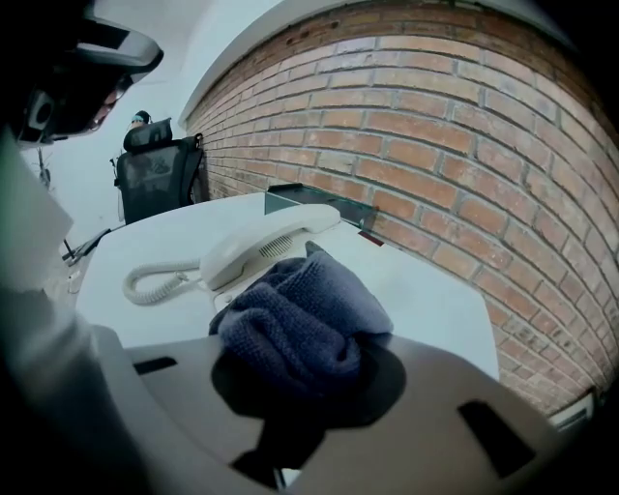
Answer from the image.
Q: Is it pixel [315, 116] or pixel [260, 189] that's closer to the camera?
1) pixel [260, 189]
2) pixel [315, 116]
A: 2) pixel [315, 116]
Q: If you measured from the camera, would pixel [205, 172] or pixel [338, 127] be closer?
1) pixel [338, 127]
2) pixel [205, 172]
A: 1) pixel [338, 127]
Q: Tell me how far it is between pixel [260, 189] and pixel [335, 119].
1) 0.44 m
2) 0.94 m
A: 1) 0.44 m
Q: depth from camera for pixel [377, 233]
1) 0.19 m
2) 0.36 m
3) 1.25 m
4) 0.67 m
A: 2) 0.36 m
Q: Of pixel [335, 119] and pixel [188, 154], is the latter farther from the camera?
1) No
2) Yes
A: 2) Yes
Q: distance from pixel [205, 172] to pixel [315, 116]?
1) 2.17 m
2) 1.35 m
A: 2) 1.35 m
Q: What is the true 3D distance from pixel [377, 233] to pixel [338, 127]?
1) 0.85 m
2) 0.30 m
3) 0.50 m
A: 2) 0.30 m
